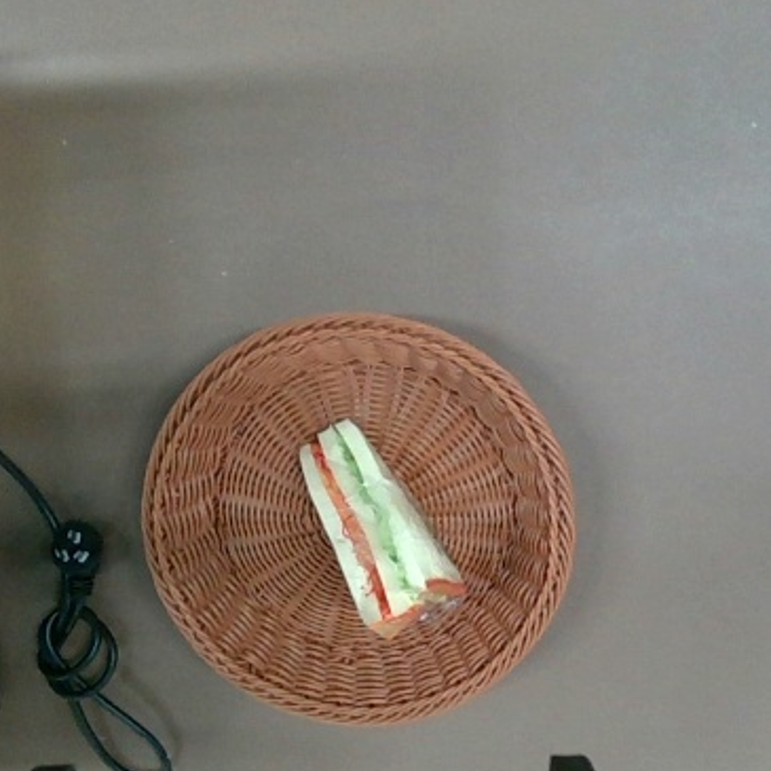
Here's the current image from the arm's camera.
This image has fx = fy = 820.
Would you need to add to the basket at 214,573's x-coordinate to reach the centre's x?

Yes.

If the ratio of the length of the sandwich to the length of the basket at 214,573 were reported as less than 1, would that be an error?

No.

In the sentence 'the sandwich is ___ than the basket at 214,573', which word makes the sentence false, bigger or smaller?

Bigger.

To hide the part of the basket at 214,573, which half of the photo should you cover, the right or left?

Left.

